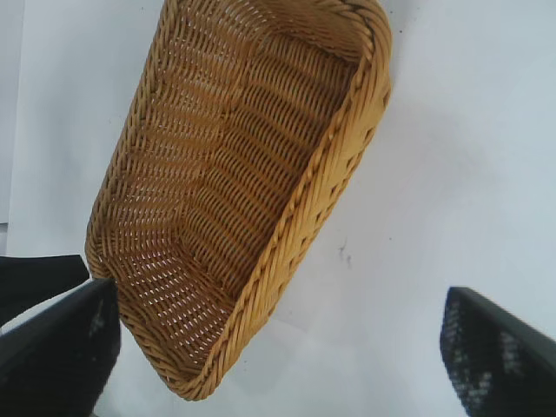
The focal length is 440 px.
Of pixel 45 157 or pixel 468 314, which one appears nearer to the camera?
pixel 468 314

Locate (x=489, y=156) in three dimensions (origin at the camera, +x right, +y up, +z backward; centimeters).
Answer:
(12.4, 2.9, -26.7)

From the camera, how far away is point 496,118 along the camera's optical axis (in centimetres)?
26.5

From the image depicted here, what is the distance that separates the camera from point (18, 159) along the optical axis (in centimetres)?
62.3

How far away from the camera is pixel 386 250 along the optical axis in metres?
0.304

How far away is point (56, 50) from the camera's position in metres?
0.560

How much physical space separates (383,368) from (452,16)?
236mm

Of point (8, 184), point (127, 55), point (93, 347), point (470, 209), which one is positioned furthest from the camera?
point (8, 184)

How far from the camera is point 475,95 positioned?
0.272 m

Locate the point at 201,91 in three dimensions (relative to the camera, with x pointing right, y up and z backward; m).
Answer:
(-0.066, 0.094, -0.363)

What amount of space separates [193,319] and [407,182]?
19.6 cm

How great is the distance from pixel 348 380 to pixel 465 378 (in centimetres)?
22.8

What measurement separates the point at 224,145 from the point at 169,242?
0.349 ft

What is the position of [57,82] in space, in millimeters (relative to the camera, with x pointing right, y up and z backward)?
(-280, 154, -558)

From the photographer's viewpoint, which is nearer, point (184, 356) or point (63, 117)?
point (184, 356)

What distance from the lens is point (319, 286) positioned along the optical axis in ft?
1.099

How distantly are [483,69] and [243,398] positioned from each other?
1.026ft

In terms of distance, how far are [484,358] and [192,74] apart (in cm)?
30.9

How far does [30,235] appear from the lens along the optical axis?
0.606 metres

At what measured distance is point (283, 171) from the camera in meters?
0.349

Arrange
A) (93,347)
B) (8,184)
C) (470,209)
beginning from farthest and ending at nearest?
(8,184) → (470,209) → (93,347)

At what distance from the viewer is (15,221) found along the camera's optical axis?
2.071 ft

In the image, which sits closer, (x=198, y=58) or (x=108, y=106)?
(x=198, y=58)
